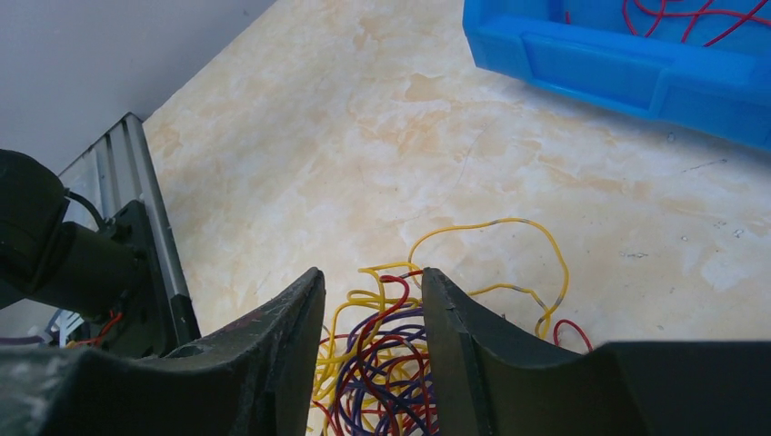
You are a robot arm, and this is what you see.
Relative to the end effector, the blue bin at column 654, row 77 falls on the right.
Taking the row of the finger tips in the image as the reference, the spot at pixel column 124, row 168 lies above it.
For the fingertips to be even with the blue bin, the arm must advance 3 inches.
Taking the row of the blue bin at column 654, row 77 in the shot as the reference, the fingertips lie below it.
